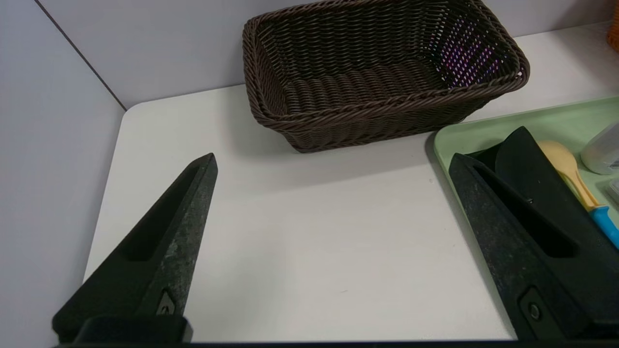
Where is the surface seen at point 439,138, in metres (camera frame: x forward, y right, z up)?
(0.389, 0.167, 0.041)

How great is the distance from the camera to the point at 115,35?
40.3 cm

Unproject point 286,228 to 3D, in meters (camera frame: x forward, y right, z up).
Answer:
(0.354, -0.023, -0.065)

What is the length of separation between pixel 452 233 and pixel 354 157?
0.468 feet

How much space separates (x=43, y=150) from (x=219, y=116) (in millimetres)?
210

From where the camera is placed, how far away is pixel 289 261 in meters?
0.333

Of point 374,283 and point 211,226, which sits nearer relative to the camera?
point 374,283

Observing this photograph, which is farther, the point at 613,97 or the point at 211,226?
the point at 613,97

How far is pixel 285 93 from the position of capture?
1.491 ft

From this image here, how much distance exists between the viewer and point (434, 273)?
311mm

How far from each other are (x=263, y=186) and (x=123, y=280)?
322mm

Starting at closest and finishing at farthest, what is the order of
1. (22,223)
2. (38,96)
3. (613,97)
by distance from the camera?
(22,223) → (38,96) → (613,97)

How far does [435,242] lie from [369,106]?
15.9 centimetres

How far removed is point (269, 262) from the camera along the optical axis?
1.099ft

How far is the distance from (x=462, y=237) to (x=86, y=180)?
45.2cm

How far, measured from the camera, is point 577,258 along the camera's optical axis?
0.235ft

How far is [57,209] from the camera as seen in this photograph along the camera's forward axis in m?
0.341

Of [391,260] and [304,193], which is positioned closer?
[391,260]

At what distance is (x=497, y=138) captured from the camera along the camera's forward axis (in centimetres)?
38.5

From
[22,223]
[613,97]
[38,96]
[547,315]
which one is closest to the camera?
[547,315]

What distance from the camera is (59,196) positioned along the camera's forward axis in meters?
0.346

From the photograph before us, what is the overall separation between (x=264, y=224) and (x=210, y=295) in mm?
93

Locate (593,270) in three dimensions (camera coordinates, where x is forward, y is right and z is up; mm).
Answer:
(69, 64, -22)
